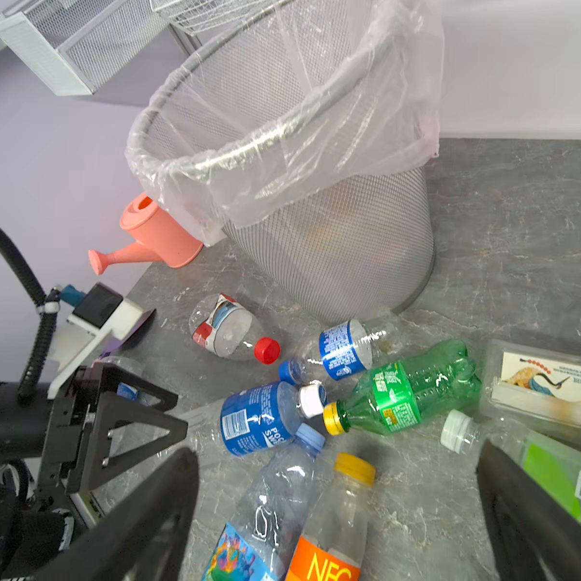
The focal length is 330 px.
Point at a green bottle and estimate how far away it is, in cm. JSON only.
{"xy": [411, 390], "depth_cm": 31.1}
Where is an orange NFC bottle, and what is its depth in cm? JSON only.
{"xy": [330, 547], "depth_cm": 27.1}
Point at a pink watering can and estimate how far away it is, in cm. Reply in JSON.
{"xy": [165, 245], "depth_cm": 62.1}
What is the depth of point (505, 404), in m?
0.28
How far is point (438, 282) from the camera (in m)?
0.42
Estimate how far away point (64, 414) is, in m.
0.26
